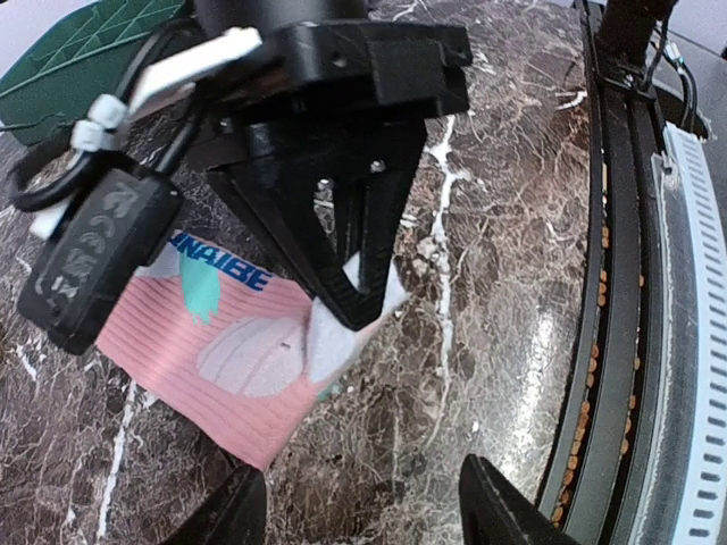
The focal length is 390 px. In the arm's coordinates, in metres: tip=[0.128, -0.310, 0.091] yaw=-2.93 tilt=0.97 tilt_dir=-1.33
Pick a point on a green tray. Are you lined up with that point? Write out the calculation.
Green tray: pixel (80, 59)
Spot straight below the gripper: (372, 483)
Error right in the picture ≈ -0.246 m
Error up in the picture ≈ 0.301 m
Picture right, in the arm's axes = (cos(yaw), sin(yaw)) = (cos(-2.93), sin(-2.93)) = (-0.978, -0.210)
Picture up, in the arm's axes = (-sin(yaw), cos(yaw)) = (0.210, -0.978)
Move = error right × picture right + error up × picture up = -0.246 × (-0.978, -0.210) + 0.301 × (0.210, -0.978) = (0.304, -0.243) m
New position = tip + move = (0.128, -0.310) + (0.304, -0.243) = (0.432, -0.553) m
Length of the move = √(0.304² + (-0.243)²) = 0.389 m
Lined up (within 0.02 m)? 0.389 ≥ 0.02, so no
